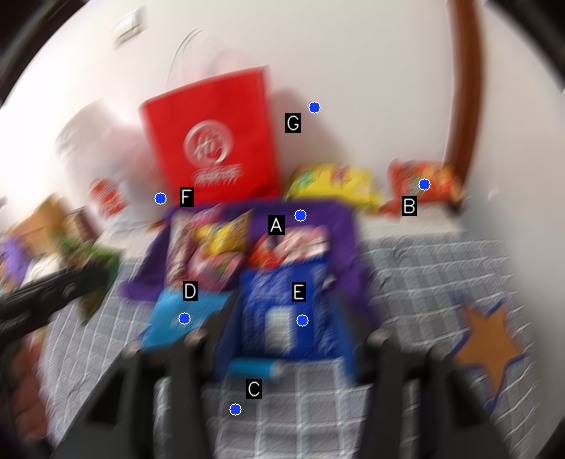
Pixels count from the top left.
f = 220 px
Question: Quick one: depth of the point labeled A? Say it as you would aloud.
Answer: Thirty-nine centimetres.

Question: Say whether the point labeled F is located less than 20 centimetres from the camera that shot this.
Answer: No.

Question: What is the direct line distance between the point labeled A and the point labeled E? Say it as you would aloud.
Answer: Thirty centimetres.

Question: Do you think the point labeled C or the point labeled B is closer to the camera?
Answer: The point labeled C.

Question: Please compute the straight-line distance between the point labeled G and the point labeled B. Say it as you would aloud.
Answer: Thirty centimetres.

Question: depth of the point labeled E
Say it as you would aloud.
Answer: Ten centimetres.

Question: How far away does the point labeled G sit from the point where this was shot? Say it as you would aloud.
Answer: Forty centimetres.

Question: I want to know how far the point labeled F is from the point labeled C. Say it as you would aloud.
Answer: Forty-three centimetres.

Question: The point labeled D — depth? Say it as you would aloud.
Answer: Twenty-one centimetres.

